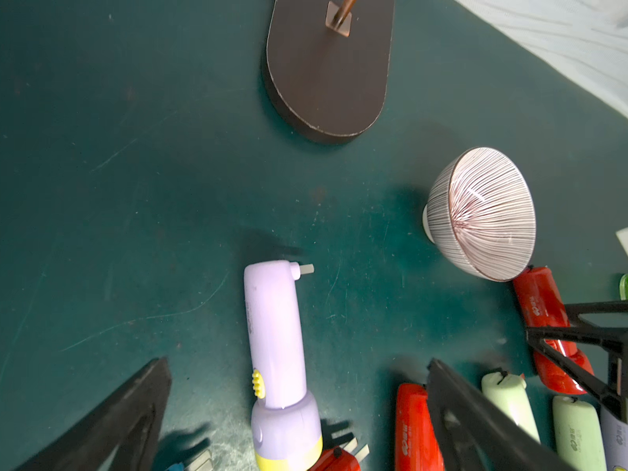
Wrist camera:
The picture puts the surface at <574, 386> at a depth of 28 centimeters.
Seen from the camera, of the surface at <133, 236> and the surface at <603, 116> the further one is the surface at <603, 116>.
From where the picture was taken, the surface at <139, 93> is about 18 centimeters away.
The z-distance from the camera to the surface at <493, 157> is 25 centimeters.
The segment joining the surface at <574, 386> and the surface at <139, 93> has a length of 46 centimeters.
